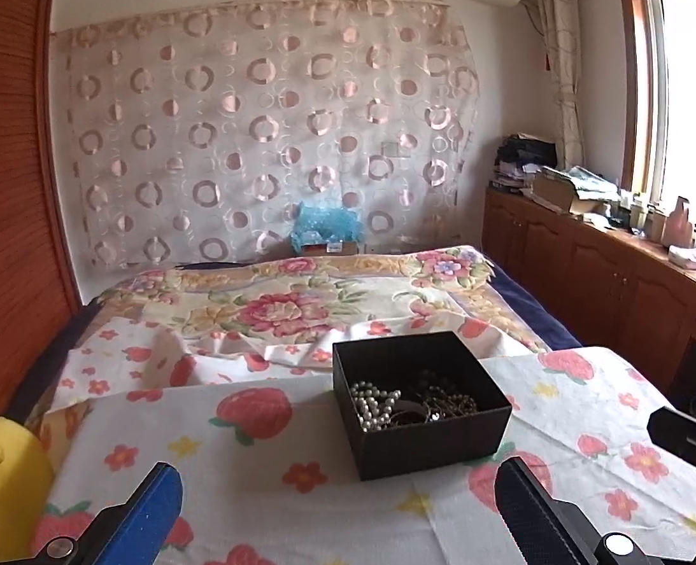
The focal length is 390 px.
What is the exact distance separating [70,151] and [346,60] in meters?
1.57

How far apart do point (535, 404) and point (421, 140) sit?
6.464 feet

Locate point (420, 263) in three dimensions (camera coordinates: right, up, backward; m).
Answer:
(0.279, 0.076, -1.502)

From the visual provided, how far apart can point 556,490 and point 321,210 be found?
2.01m

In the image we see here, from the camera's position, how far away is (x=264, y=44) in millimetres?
1761

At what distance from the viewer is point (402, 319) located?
112.4cm

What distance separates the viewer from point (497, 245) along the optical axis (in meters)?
2.23

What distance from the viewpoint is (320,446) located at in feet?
1.05

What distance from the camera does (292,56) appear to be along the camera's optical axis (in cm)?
181.7

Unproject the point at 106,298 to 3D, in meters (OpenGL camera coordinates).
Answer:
(-0.825, -0.023, -1.166)

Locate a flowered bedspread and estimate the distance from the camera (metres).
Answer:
(302,303), 1.232 metres

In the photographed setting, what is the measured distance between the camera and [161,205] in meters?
1.95

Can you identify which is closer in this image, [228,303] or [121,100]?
[228,303]

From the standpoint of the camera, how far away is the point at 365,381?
39.2cm

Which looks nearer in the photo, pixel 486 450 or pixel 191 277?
pixel 486 450

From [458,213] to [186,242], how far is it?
1.58 meters

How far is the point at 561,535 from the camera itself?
6.1cm

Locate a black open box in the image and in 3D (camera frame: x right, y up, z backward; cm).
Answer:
(423, 431), at (5.7, -10.8, -27.1)

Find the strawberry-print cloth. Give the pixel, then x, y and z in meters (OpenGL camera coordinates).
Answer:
(315,564), at (-0.022, -0.187, -0.212)

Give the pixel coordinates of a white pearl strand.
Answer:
(372, 405)
